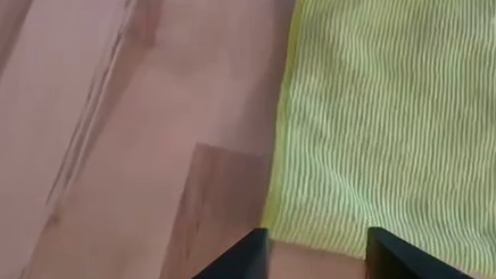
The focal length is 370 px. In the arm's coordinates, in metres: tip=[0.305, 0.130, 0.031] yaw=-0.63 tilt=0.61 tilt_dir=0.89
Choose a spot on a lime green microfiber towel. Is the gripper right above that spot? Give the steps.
Lime green microfiber towel: at (461, 121)
Where the gripper would land: (307, 251)
Offset right in the image ~ 0.070 m
Offset up in the image ~ 0.057 m
Image right, in the arm's axes = (cos(yaw), sin(yaw)) = (cos(-0.63), sin(-0.63)) = (0.808, -0.589)
Image up, in the arm's axes = (-sin(yaw), cos(yaw)) = (0.589, 0.808)
Move = offset right * image right + offset up * image up = 0.070 * (0.808, -0.589) + 0.057 * (0.589, 0.808) = (0.090, 0.005) m
Goal = tip + move = (0.305, 0.130) + (0.090, 0.005) = (0.395, 0.135) m
Length of the move = sqrt(0.090**2 + 0.005**2) = 0.090 m
Lined up (within 0.02 m)? 0.090 >= 0.02, so no
